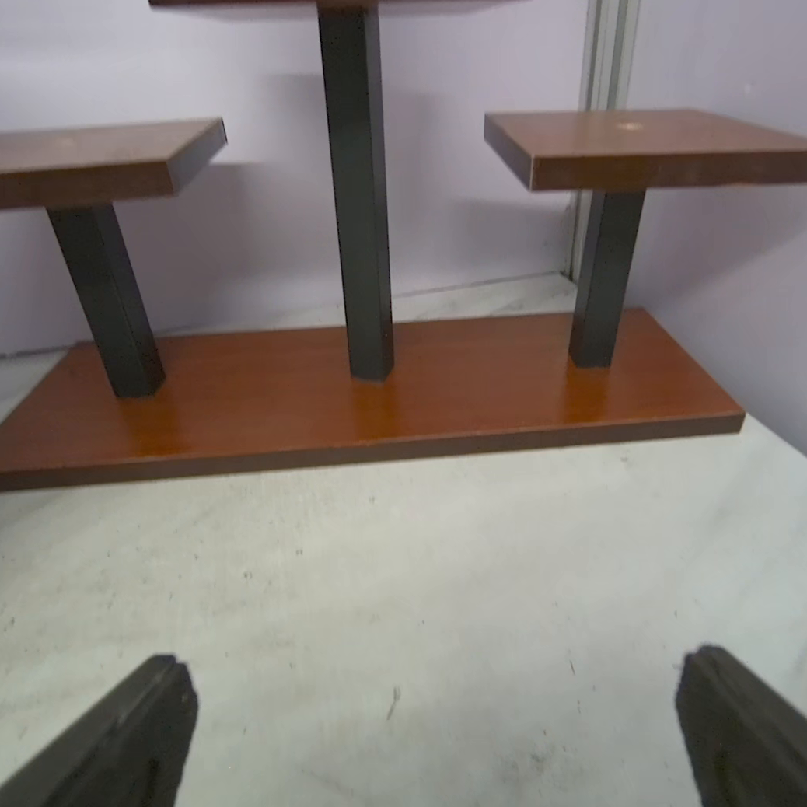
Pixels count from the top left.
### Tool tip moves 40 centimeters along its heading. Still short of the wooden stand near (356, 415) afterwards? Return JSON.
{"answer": false}

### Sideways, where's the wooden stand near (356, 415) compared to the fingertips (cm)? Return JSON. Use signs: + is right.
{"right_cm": -5.0}

